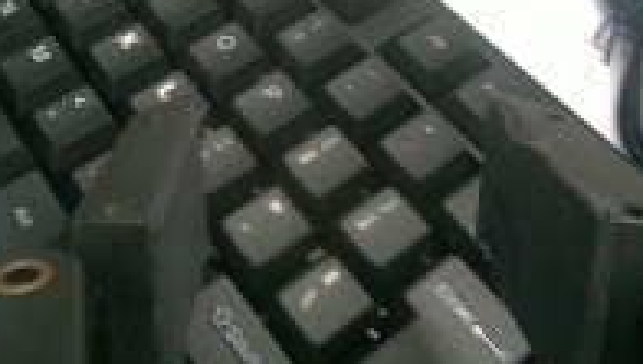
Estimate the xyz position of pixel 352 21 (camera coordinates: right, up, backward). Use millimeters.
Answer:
(8, 40, -175)

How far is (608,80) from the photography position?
0.645 feet

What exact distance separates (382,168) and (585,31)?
91 millimetres

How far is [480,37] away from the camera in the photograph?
17.3 centimetres

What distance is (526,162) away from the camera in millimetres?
87

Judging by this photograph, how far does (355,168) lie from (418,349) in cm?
3.8

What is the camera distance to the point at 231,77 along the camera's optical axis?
6.38 inches

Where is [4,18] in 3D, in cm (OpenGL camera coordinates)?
(-7.9, 4.1, -17.0)

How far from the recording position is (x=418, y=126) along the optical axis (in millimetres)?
156

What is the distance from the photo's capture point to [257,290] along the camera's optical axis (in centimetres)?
14.0

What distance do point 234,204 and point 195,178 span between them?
0.182 feet

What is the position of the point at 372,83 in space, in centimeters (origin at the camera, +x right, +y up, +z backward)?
(1.1, 2.2, -16.1)

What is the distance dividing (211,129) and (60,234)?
0.134 ft

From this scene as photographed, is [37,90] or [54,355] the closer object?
[54,355]

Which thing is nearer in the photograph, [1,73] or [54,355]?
[54,355]

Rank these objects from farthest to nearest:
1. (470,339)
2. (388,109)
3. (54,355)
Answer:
(388,109) > (470,339) > (54,355)

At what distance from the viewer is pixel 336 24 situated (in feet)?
0.560

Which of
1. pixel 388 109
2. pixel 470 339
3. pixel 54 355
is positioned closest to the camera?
pixel 54 355

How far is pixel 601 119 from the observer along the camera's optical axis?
19.0 centimetres

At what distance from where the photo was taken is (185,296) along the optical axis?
8.8cm

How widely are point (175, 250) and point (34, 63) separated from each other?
0.332 ft

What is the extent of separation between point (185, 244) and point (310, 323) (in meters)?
0.053

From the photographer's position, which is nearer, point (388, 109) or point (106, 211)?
point (106, 211)
